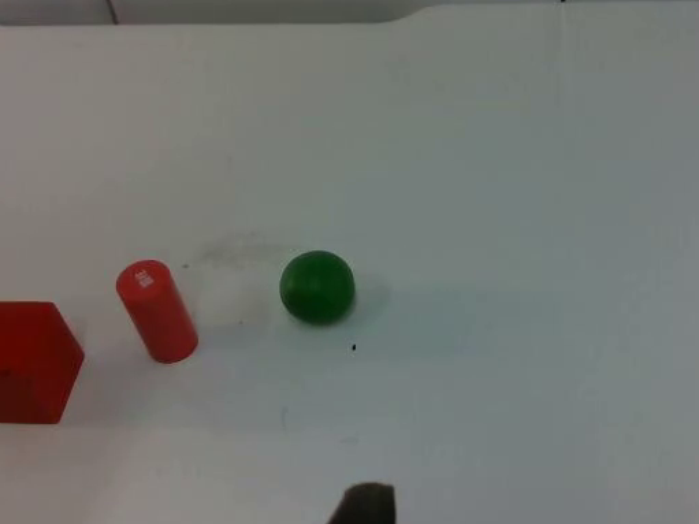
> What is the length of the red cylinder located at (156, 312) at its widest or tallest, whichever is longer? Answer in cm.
6.4 centimetres
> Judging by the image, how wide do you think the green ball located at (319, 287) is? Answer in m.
0.043 metres
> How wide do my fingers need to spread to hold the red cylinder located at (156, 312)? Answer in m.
0.028 metres
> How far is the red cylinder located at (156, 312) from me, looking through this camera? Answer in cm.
44.9 centimetres
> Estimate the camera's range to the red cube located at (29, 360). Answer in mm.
428 millimetres
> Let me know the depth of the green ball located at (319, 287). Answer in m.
0.475 metres
